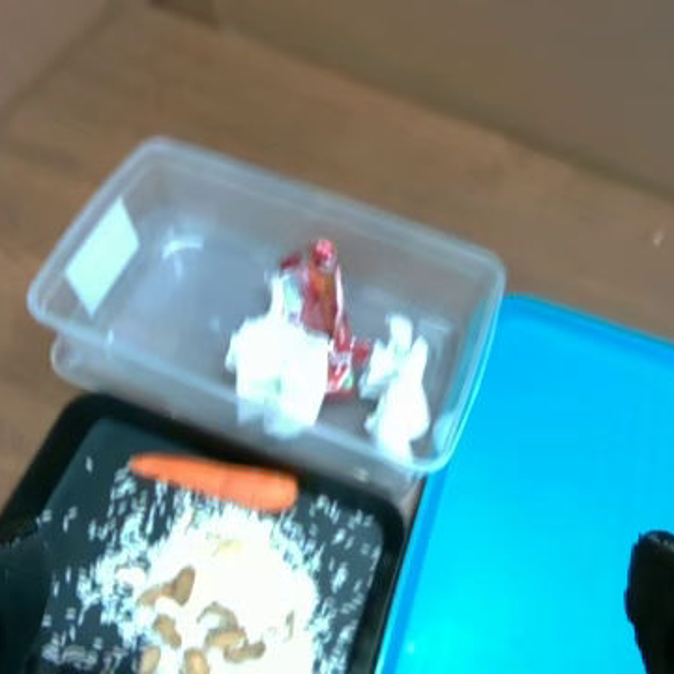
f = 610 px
(1) Is the red wrapper near (311, 270) inside 90 centimeters of the manipulator's finger tips?
Solution: yes
